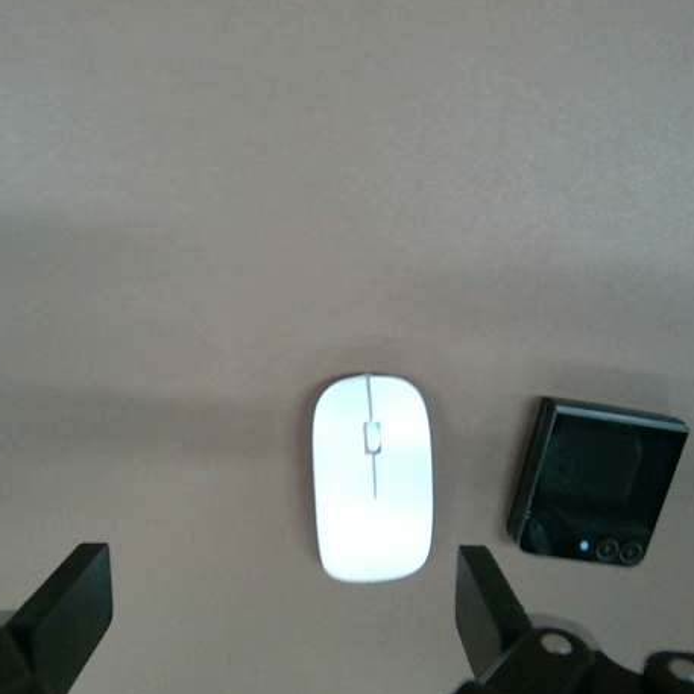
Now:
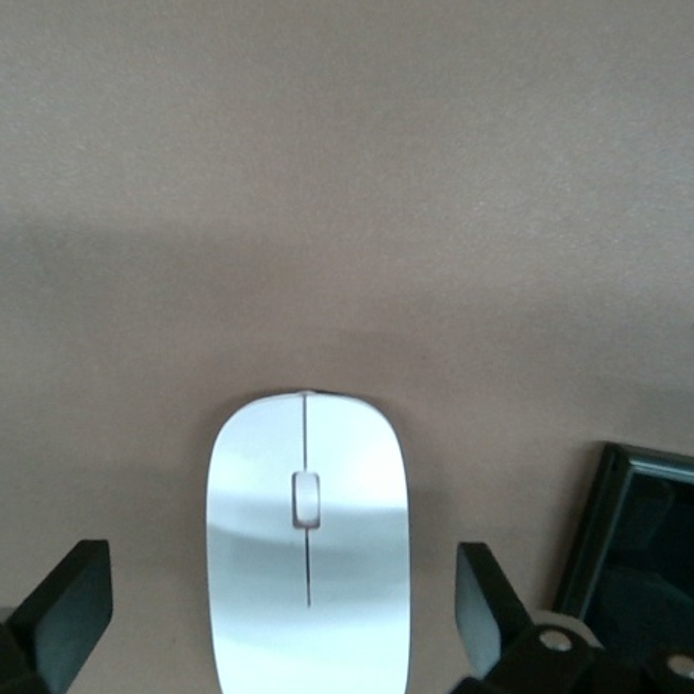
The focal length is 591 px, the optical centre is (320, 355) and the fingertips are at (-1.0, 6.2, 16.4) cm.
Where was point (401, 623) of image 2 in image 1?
[428, 507]
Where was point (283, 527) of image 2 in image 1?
[359, 454]
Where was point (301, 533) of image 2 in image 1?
[370, 457]
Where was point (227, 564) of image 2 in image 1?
[327, 475]
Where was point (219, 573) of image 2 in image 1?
[323, 481]
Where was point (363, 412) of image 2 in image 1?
[403, 384]
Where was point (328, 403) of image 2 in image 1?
[383, 381]
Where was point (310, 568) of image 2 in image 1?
[376, 476]
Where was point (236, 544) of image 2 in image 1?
[332, 465]
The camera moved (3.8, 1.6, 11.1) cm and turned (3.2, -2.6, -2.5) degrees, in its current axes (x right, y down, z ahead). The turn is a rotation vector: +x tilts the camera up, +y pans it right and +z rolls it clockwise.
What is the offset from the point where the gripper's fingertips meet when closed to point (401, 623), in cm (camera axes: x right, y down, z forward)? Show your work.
Same point in image 1: (428, 507)
Lens distortion: small
Without the rotation = (428, 507) rotated by (-3.2, 2.6, 2.5) degrees = (450, 550)
Disparity in y = 550 - 623 = -73 px
Pixels from centre = 550 - 355 = 195 px
Depth = (focal length * move down - pixels from centre * move ahead) / disparity = (591 * 1.6 - 195 * 11.1) / (-73) = (945.6 - 2164.5) / (-73) = -1218.9 / (-73) = 16.7 cm
Right of the camera = (x - centre x) * depth / focal length = (401 - 320) * 16.7 / 591 = 2.3 cm
Down from the camera = (y - centre y) * depth / focal length = (623 - 355) * 16.7 / 591 = 7.6 cm
From the fingertips = (right, down, depth) - fingertips = (2.3, 7.6, 16.7) - (-1.0, 6.2, 16.4) = (3.3, 1.4, 0.3) cm
Would closing now pinch that exact spot? maybe
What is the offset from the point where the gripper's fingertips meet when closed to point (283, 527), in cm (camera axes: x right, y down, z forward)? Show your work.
Same point in image 1: (359, 454)
Lens distortion: small
Without the rotation = (359, 454) rotated by (-3.2, 2.6, 2.5) degrees = (381, 491)
Disparity in x = 381 - 283 = 98 px
Pixels from centre = 381 - 320 = 61 px
Depth = (focal length * move right - pixels from centre * move ahead) / disparity = (591 * 3.8 - 61 * 11.1) / 98 = (2245.8 - 677.1) / 98 = 1568.7 / 98 = 16.0 cm
Right of the camera = (x - centre x) * depth / focal length = (283 - 320) * 16.0 / 591 = -1.0 cm
Down from the camera = (y - centre y) * depth / focal length = (527 - 355) * 16.0 / 591 = 4.7 cm
From the fingertips = (right, down, depth) - fingertips = (-1.0, 4.7, 16.0) - (-1.0, 6.2, 16.4) = (0.0, -1.5, -0.4) cm
Would closing now pinch that exact spot? maybe
